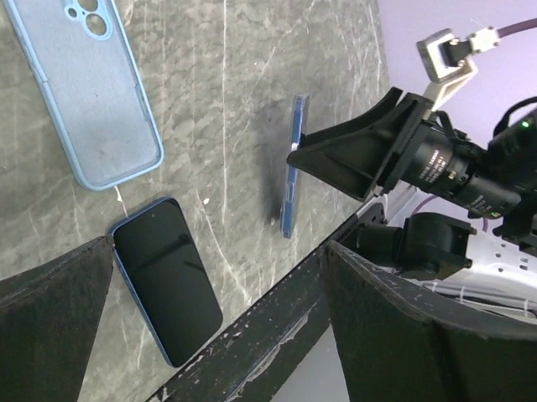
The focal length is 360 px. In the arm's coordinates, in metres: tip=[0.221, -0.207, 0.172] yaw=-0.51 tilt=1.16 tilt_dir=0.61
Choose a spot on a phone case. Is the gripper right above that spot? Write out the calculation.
Phone case: at (70, 33)
Spot straight below the gripper: (64, 237)
Offset right in the picture ≈ -0.006 m
Offset up in the picture ≈ 0.149 m
Picture right, in the arm's axes = (cos(yaw), sin(yaw)) = (cos(-0.51), sin(-0.51)) = (0.873, -0.488)
Picture up, in the arm's axes = (-sin(yaw), cos(yaw)) = (0.488, 0.873)
Move = offset right * picture right + offset up * picture up = -0.006 * (0.873, -0.488) + 0.149 * (0.488, 0.873) = (0.067, 0.133) m
New position = tip + move = (0.221, -0.207) + (0.067, 0.133) = (0.288, -0.074) m
Distance to move = sqrt(0.067^2 + 0.133^2) = 0.149 m
Lined up (within 0.02 m)? 0.149 >= 0.02, so no
